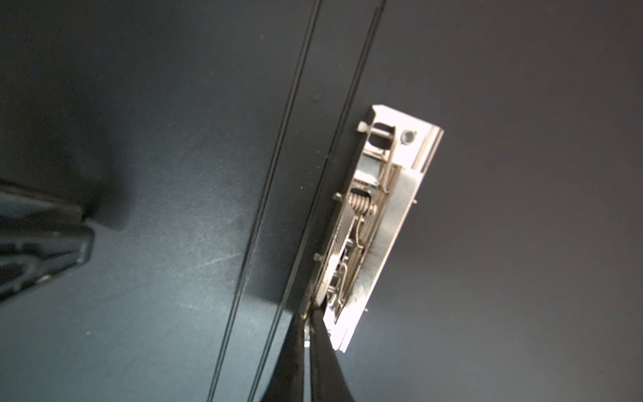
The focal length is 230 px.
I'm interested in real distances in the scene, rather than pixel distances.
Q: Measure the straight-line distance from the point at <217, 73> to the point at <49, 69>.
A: Straight line: 2.1 in.
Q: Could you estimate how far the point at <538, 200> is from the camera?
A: It's about 3.6 in away.
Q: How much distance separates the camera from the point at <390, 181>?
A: Around 3.3 in.
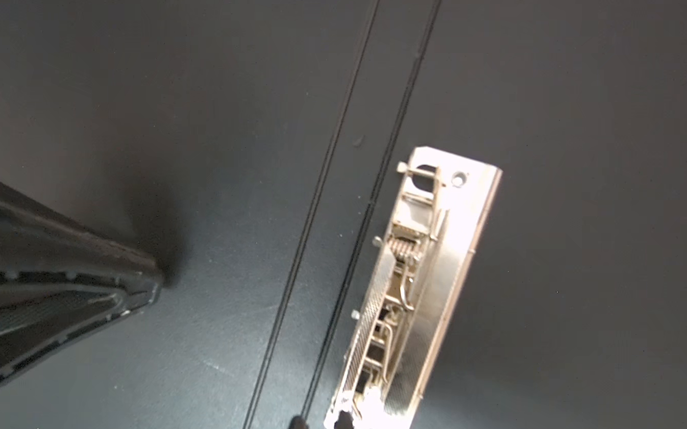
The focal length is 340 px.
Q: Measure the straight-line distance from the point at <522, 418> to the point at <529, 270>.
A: Straight line: 1.8 in.
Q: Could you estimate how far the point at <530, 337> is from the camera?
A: It's about 4.5 in away.
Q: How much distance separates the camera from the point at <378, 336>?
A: Around 4.5 in.
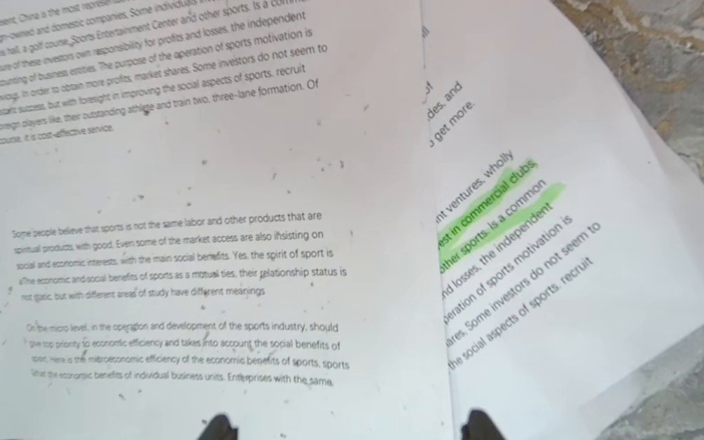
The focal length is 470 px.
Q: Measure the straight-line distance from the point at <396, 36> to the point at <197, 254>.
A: Straight line: 4.2 in.
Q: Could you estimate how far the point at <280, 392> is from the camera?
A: It's about 7.4 in away.
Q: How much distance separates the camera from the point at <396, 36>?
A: Around 6.0 in.
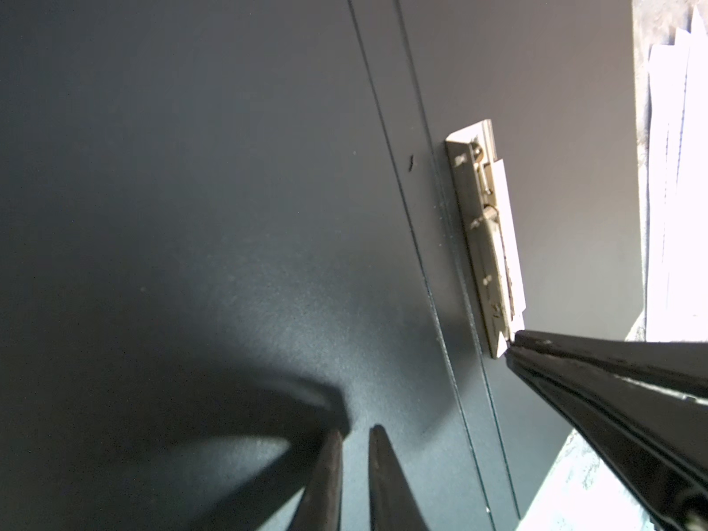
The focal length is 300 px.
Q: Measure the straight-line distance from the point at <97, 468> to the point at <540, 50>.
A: Straight line: 8.7 in.
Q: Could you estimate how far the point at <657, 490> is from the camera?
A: It's about 4.0 in away.
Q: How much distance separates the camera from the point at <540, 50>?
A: Around 5.9 in.
